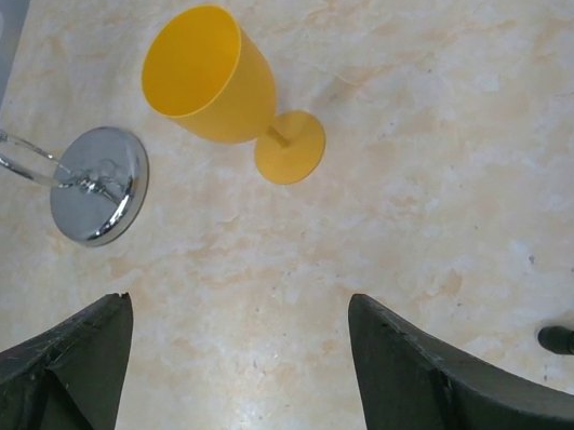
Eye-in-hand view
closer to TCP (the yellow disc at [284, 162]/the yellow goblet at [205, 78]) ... yellow goblet
